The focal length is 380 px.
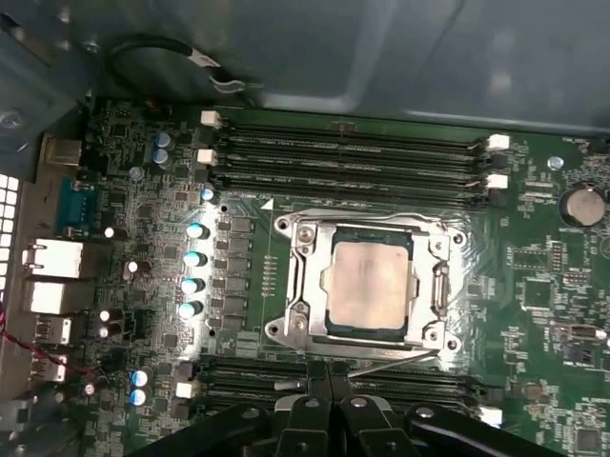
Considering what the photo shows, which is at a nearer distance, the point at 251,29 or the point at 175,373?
the point at 251,29

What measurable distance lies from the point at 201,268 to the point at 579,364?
20.7 cm

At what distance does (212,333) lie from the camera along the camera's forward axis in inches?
7.79

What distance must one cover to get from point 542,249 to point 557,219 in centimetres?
1.9

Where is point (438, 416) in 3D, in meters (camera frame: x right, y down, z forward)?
(0.037, 0.050, 0.101)

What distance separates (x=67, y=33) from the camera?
0.474ft

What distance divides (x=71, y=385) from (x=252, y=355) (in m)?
0.093

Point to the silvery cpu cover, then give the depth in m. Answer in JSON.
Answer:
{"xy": [302, 276], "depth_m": 0.196}

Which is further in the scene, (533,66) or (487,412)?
(487,412)

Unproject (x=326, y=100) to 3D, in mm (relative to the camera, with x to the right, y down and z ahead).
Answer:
(13, -71, 202)

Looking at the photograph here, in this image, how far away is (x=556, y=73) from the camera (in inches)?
6.02

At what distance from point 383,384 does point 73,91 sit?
19.8cm

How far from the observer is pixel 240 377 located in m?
0.194

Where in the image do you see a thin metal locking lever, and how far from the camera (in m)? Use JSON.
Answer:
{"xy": [396, 363], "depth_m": 0.196}

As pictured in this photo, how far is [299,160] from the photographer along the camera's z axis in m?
0.205

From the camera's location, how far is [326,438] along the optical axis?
0.288ft

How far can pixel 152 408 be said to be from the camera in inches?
7.68

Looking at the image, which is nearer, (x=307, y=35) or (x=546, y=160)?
(x=307, y=35)

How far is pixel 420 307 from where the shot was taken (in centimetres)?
19.3
